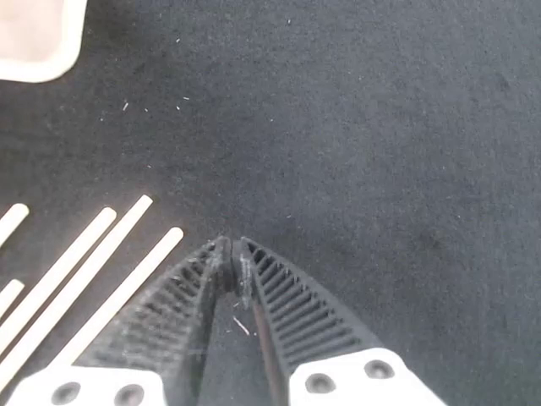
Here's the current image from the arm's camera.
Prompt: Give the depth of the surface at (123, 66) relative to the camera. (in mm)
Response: 169 millimetres

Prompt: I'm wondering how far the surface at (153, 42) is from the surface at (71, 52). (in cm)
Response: 3.5 centimetres

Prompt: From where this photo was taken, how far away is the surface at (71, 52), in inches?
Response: 6.5 inches

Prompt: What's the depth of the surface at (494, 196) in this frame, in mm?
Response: 185 millimetres

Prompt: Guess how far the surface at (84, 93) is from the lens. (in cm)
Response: 16.4 centimetres

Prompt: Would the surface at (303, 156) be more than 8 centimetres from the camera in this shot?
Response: Yes

